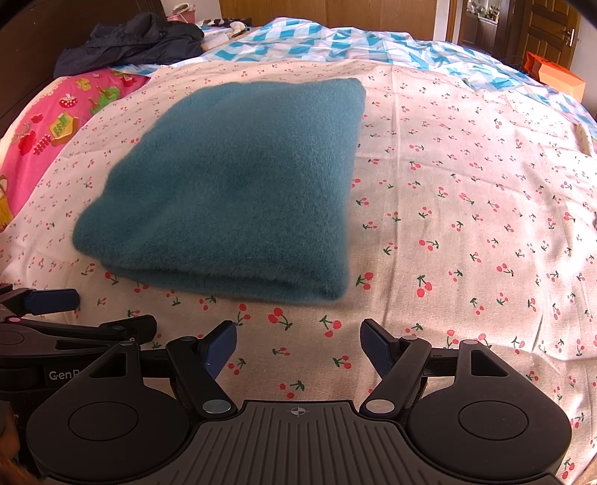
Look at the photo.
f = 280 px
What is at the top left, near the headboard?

a dark crumpled garment

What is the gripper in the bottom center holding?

nothing

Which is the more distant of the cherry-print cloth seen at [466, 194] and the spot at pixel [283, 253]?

Farther: the cherry-print cloth seen at [466, 194]

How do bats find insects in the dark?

Many bats use echolocation, making calls and listening for the echoes.

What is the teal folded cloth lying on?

The teal folded cloth is on the cherry-print sheet.

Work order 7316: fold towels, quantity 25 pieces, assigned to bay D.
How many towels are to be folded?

25 pieces

